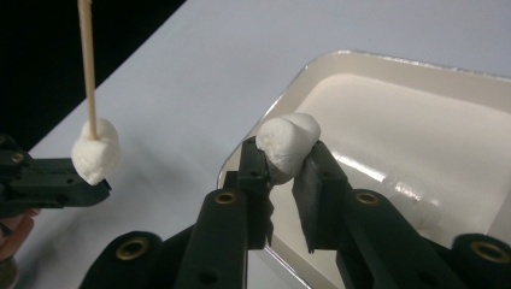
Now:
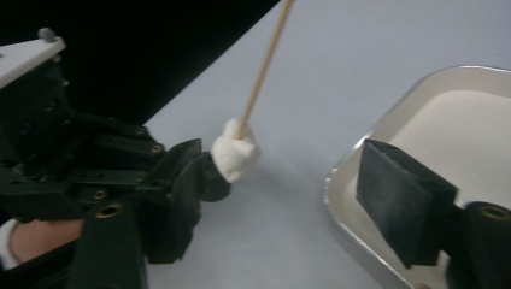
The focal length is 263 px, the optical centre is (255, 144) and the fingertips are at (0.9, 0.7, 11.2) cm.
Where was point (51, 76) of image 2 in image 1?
out of view
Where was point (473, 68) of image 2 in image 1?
[346, 52]
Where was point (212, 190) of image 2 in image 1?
[82, 195]
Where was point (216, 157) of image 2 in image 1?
[74, 160]
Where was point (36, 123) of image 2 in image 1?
out of view
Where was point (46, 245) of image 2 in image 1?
out of view
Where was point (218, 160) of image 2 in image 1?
[75, 163]
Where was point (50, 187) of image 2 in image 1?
out of view
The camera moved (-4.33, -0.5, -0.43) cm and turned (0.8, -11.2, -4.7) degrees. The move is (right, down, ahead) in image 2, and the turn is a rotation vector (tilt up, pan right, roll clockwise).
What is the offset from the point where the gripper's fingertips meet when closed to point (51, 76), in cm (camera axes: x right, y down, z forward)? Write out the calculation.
Same point in image 1: out of view, so can't triangulate
Estimated depth ≈ 14.1 cm
Right of the camera ≈ -11.1 cm
Down from the camera ≈ -3.7 cm
From the fingertips = (right, down, depth) - fingertips = (-11.1, -3.7, 14.1) - (0.9, 0.7, 11.2) = (-12.0, -4.4, 2.9) cm
If I closed now, would that point be between the fingertips? no
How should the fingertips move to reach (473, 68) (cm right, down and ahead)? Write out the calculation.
Same point in image 1: (346, 52)
Lens distortion: small
With the camera's turn undone = (346, 52) rotated by (-0.8, 11.2, 4.7) degrees = (416, 58)
Shift in x = 416 - 473 = -57 px
Pixels from centre = 416 - 255 = 161 px
Depth = (focal length · move right - pixels from centre · move ahead) / shift = (263 · (-4.33) - 161 · (-0.43)) / (-57) = (-1138.79 - (-69.23)) / (-57) = -1069.56 / (-57) = 18.8 cm
Right of the camera ≈ 15.8 cm
Down from the camera ≈ -5.5 cm
From the fingertips = (right, down, depth) - fingertips = (15.8, -5.5, 18.8) - (0.9, 0.7, 11.2) = (14.9, -6.2, 7.6) cm
If I closed now, would that point be between the fingertips? no
